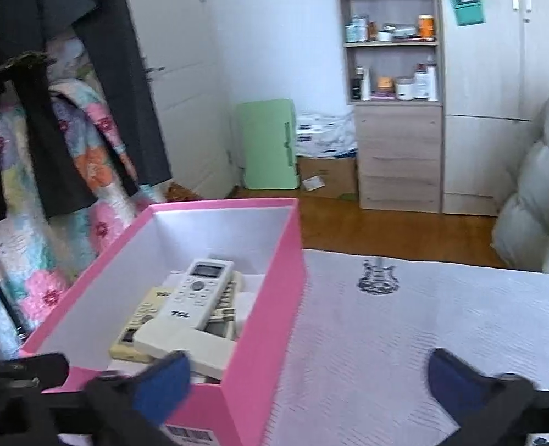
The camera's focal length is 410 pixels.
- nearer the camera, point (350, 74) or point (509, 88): Point (509, 88)
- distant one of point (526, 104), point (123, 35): Point (526, 104)
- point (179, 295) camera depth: 0.47 m
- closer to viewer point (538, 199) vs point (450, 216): Point (538, 199)
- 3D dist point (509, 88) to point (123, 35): 1.63 m
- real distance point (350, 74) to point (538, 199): 1.36 m
